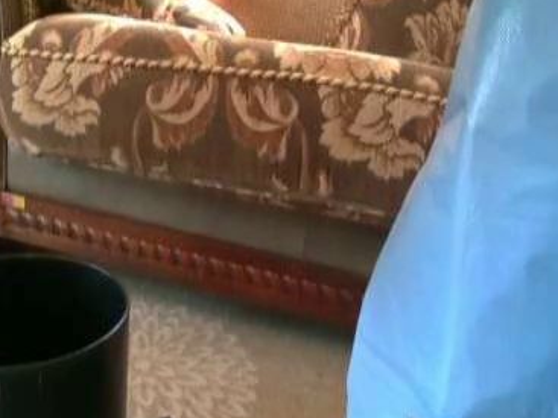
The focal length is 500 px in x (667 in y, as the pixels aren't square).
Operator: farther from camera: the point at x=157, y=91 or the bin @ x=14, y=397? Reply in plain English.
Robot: As for the point at x=157, y=91 and the bin @ x=14, y=397, the farther away is the point at x=157, y=91.
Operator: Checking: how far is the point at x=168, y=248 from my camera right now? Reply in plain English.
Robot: The depth of the point at x=168, y=248 is 1.046 m.
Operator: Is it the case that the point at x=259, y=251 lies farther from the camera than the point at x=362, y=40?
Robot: No.
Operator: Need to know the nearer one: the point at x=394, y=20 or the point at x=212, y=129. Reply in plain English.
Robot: Of the two, the point at x=394, y=20 and the point at x=212, y=129, the one nearest the camera is the point at x=212, y=129.
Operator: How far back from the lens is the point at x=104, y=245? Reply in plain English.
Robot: The camera depth at the point at x=104, y=245 is 1.064 m.
